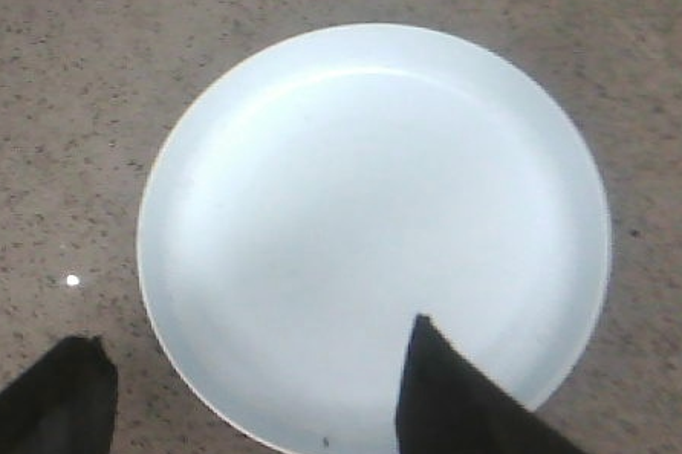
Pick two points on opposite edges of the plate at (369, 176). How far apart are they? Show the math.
Physical span ≈ 18.5 cm
Edge pixels: (156, 331), (586, 149)
Span in the image = √((586 − 156)² + (331 − 149)²) = 467 px
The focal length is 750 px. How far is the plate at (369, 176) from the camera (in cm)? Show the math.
Depth = focal length × physical span ÷ span in the image = 750 × 18.5 ÷ 467 = 29.7 cm
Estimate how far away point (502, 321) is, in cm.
29.6
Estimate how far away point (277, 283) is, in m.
0.312
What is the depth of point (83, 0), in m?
0.369
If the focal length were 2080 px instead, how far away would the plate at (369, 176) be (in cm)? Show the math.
Depth = focal length × physical span ÷ span in the image = 2080 × 18.5 ÷ 467 = 82.4 cm
